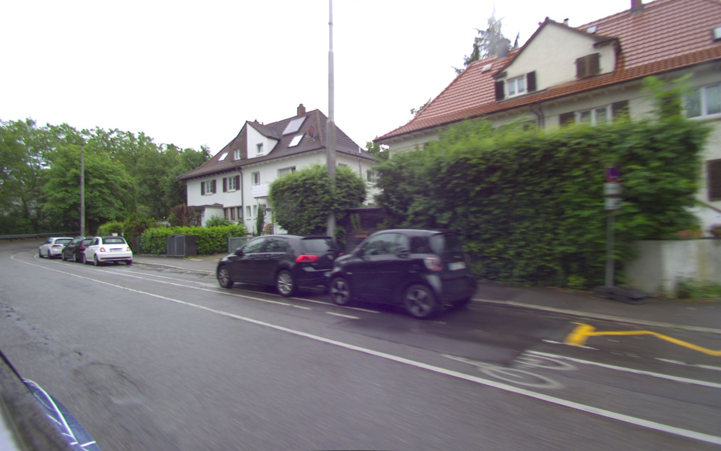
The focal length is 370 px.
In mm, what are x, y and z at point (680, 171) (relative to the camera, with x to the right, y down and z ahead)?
(5910, -936, 6796)

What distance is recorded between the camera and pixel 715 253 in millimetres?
8082

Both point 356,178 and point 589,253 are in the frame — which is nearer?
point 589,253

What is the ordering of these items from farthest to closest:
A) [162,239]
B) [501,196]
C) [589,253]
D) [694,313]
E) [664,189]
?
[162,239], [501,196], [589,253], [664,189], [694,313]

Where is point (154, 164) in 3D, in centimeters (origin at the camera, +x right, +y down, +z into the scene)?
(-3050, -881, 5695)

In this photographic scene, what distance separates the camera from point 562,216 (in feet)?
27.2

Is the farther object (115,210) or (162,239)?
(115,210)

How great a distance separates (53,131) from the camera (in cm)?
5852

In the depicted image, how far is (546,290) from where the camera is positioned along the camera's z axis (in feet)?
27.6

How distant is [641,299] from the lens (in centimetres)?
696

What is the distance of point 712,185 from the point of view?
7176 millimetres

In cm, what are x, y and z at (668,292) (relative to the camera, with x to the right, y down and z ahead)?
(603, 127, 719)

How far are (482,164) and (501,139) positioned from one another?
705 mm

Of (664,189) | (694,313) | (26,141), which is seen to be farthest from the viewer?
(26,141)

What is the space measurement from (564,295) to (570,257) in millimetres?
830

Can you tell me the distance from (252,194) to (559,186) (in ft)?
90.2

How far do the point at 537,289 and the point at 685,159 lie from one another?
3597mm

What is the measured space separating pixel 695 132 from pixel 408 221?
252 inches

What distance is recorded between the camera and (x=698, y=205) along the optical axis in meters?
7.27

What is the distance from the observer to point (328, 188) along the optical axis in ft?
41.1

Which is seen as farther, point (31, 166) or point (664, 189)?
point (31, 166)

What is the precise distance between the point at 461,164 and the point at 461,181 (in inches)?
15.8

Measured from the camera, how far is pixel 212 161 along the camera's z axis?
127 feet
